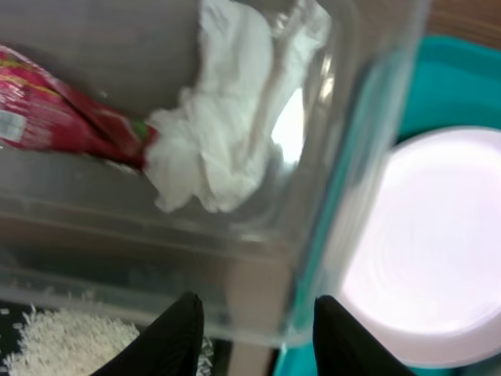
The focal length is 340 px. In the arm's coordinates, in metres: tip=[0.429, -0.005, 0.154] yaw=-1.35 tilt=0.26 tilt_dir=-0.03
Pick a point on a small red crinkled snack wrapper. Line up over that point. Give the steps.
Small red crinkled snack wrapper: at (34, 113)
Going straight down, the gripper lands at: (246, 202)
Gap right in the picture ≈ -0.124 m
Gap up in the picture ≈ 0.055 m
Picture right, in the arm's axes = (cos(yaw), sin(yaw)) = (cos(-1.35), sin(-1.35)) = (0.219, -0.976)
Picture up, in the arm's axes = (-sin(yaw), cos(yaw)) = (0.976, 0.219)
Move = gap right × picture right + gap up × picture up = -0.124 × (0.219, -0.976) + 0.055 × (0.976, 0.219) = (0.027, 0.133) m
Target = tip + move = (0.429, -0.005) + (0.027, 0.133) = (0.456, 0.128) m
Distance to move = √(0.027² + 0.133²) = 0.136 m
Already lined up (within 0.02 m)? 0.136 ≥ 0.02, so no
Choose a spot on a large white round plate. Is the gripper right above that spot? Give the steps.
Large white round plate: at (457, 277)
Going straight down, the gripper lands at: (246, 202)
Gap right in the picture ≈ 0.171 m
Gap up in the picture ≈ -0.071 m
Picture right, in the arm's axes = (cos(yaw), sin(yaw)) = (cos(-1.35), sin(-1.35)) = (0.219, -0.976)
Picture up, in the arm's axes = (-sin(yaw), cos(yaw)) = (0.976, 0.219)
Move = gap right × picture right + gap up × picture up = 0.171 × (0.219, -0.976) + (-0.071) × (0.976, 0.219) = (-0.032, -0.182) m
Target = tip + move = (0.429, -0.005) + (-0.032, -0.182) = (0.397, -0.187) m
Distance to move = √((-0.032)² + (-0.182)²) = 0.185 m
Lined up (within 0.02 m)? 0.185 ≥ 0.02, so no
